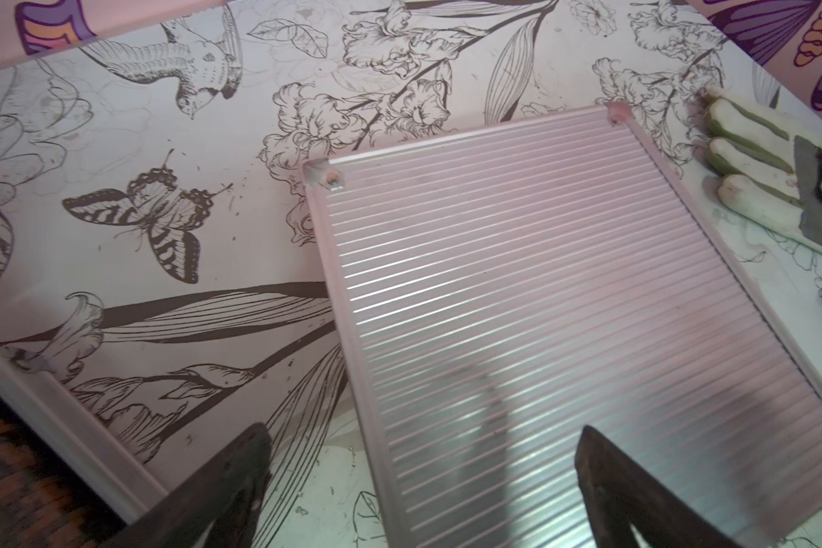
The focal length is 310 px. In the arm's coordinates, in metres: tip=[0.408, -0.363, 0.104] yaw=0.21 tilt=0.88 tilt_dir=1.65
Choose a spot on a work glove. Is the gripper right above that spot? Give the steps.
Work glove: at (768, 181)
Where the gripper would land: (414, 435)
Offset right in the picture: about 0.328 m
Offset up in the picture: about 0.184 m
Picture right, in the arm's axes = (cos(yaw), sin(yaw)) = (cos(0.21), sin(0.21)) = (0.978, 0.208)
Picture up, in the arm's axes = (-sin(yaw), cos(yaw)) = (-0.208, 0.978)
Move = offset right * picture right + offset up * picture up = 0.328 * (0.978, 0.208) + 0.184 * (-0.208, 0.978) = (0.283, 0.248) m
Target = tip + move = (0.408, -0.363) + (0.283, 0.248) = (0.691, -0.115) m
Length of the move = sqrt(0.283^2 + 0.248^2) = 0.376 m
Lined up (within 0.02 m)? 0.376 >= 0.02, so no
